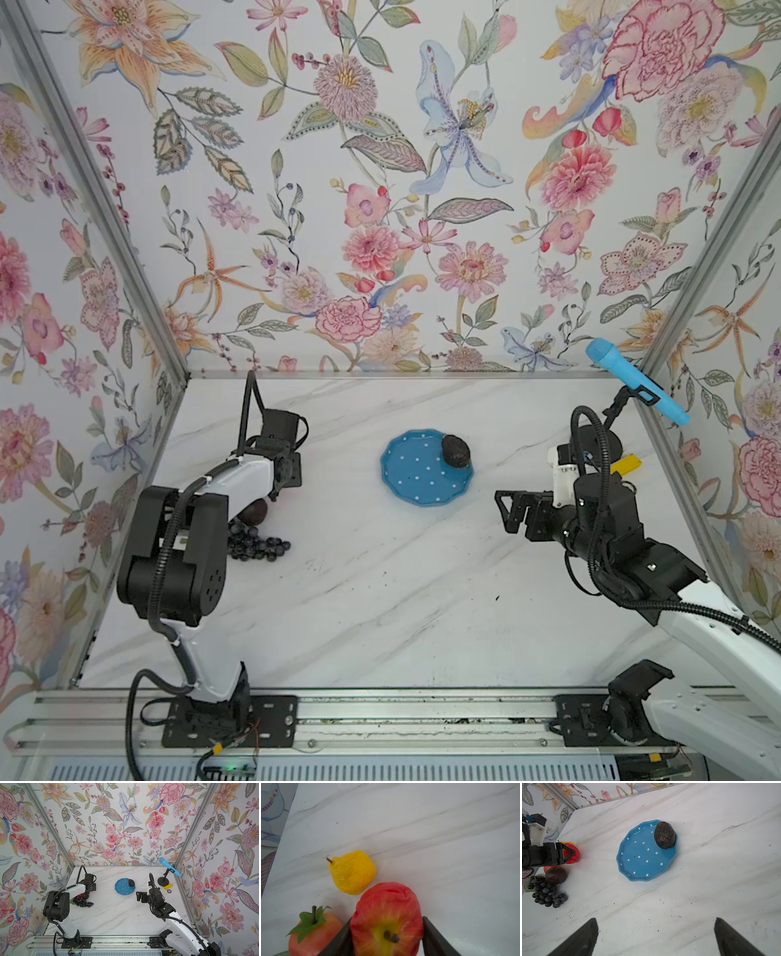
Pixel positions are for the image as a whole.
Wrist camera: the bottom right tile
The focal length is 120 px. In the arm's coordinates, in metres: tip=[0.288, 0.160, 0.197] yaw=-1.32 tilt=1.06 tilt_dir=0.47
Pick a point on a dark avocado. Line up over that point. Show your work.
Dark avocado: at (664, 835)
Where the gripper would land: (689, 934)
Gap right in the picture ≈ -0.022 m
Gap up in the picture ≈ 0.199 m
Picture right, in the arm's axes = (cos(yaw), sin(yaw)) = (cos(-1.32), sin(-1.32)) = (0.248, -0.969)
Picture up, in the arm's axes = (-sin(yaw), cos(yaw)) = (0.969, 0.248)
Move = gap right × picture right + gap up × picture up = -0.022 × (0.248, -0.969) + 0.199 × (0.969, 0.248) = (0.187, 0.071) m
Target = tip + move = (0.288, 0.160) + (0.187, 0.071) = (0.475, 0.231) m
Distance to move = √(0.187² + 0.071²) = 0.200 m
Lined up to begin with (within 0.02 m)? 0.200 ≥ 0.02, so no
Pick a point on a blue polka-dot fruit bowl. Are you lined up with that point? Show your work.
Blue polka-dot fruit bowl: at (642, 857)
Where the gripper would land: (689, 934)
Gap right in the picture ≈ -0.109 m
Gap up in the picture ≈ 0.189 m
Picture right, in the arm's axes = (cos(yaw), sin(yaw)) = (cos(-1.32), sin(-1.32)) = (0.248, -0.969)
Picture up, in the arm's axes = (-sin(yaw), cos(yaw)) = (0.969, 0.248)
Move = gap right × picture right + gap up × picture up = -0.109 × (0.248, -0.969) + 0.189 × (0.969, 0.248) = (0.156, 0.152) m
Target = tip + move = (0.288, 0.160) + (0.156, 0.152) = (0.444, 0.312) m
Distance to move = √(0.156² + 0.152²) = 0.218 m
Lined up (within 0.02 m)? 0.218 ≥ 0.02, so no
